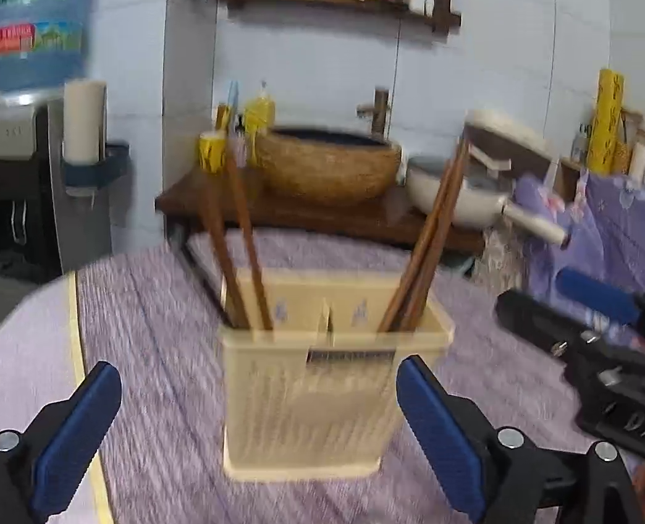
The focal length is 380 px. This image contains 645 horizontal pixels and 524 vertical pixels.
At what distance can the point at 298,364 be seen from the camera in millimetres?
207

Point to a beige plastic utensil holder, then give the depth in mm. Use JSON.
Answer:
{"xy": [328, 387], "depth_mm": 221}

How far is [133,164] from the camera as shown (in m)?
0.837

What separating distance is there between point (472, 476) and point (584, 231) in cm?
103.9

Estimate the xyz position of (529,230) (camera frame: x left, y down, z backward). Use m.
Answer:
(-0.466, -0.066, -0.754)

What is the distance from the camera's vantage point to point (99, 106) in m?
0.596

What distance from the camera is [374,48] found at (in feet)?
3.494

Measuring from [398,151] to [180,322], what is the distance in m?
0.698

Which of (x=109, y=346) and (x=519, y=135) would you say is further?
(x=519, y=135)

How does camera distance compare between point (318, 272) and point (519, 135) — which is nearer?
point (318, 272)

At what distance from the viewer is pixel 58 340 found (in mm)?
343

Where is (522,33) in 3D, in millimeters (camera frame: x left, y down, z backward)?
(-736, -773, -1011)

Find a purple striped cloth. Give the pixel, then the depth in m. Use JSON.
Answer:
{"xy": [182, 387], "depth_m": 0.339}

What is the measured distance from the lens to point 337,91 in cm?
112.9

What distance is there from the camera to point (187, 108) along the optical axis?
0.935m

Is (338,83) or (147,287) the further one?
(338,83)

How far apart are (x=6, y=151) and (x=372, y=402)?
0.771m

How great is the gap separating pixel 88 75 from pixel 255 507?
96.6 cm

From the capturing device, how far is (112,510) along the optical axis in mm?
206
